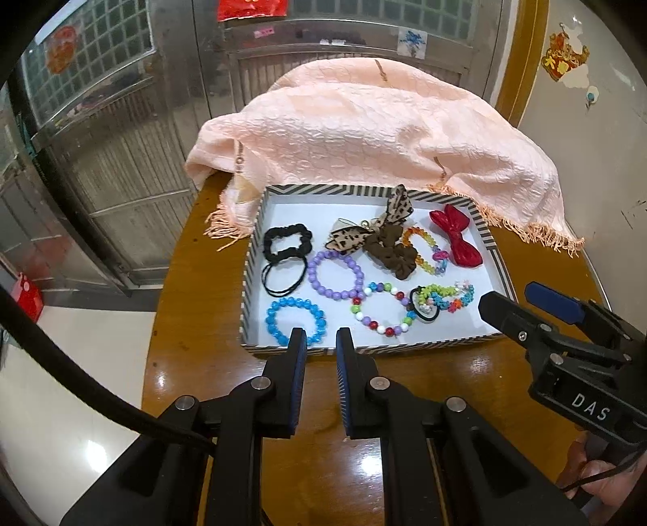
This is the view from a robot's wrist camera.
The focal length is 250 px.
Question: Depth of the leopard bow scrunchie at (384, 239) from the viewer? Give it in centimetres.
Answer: 29.9

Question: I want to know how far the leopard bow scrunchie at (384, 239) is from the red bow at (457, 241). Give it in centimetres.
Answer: 11.5

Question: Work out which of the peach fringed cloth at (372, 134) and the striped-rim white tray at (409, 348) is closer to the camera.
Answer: striped-rim white tray

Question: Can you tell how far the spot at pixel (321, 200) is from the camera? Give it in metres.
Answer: 0.357

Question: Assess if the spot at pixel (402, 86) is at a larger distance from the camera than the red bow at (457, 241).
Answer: Yep

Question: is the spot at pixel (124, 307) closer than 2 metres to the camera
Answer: Yep

